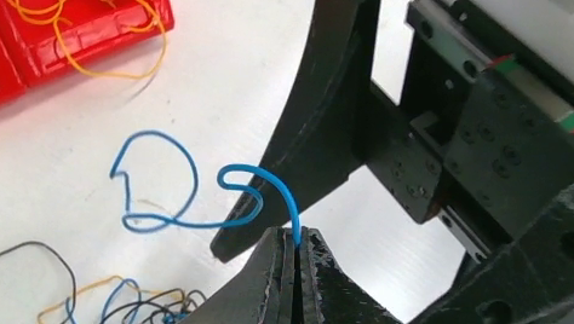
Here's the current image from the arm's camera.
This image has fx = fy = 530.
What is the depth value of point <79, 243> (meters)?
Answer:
Depth: 0.354 meters.
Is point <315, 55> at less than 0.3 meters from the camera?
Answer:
yes
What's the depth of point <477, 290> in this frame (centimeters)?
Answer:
Estimated at 14.7 centimeters.
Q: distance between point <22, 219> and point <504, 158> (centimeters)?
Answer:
They're about 31.3 centimeters apart.
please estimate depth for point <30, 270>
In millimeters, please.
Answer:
That's 339 millimeters.
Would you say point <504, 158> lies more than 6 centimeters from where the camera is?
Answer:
yes
